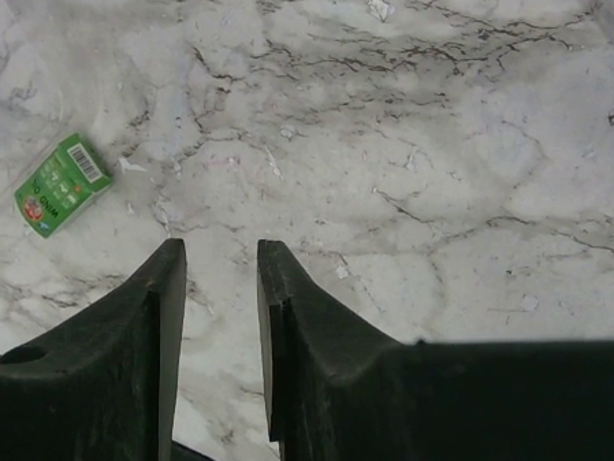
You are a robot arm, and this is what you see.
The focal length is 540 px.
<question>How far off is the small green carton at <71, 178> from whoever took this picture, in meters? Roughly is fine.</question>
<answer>About 0.29 m.</answer>
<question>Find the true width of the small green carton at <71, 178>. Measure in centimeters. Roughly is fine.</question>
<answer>I'd put it at 3 cm.</answer>
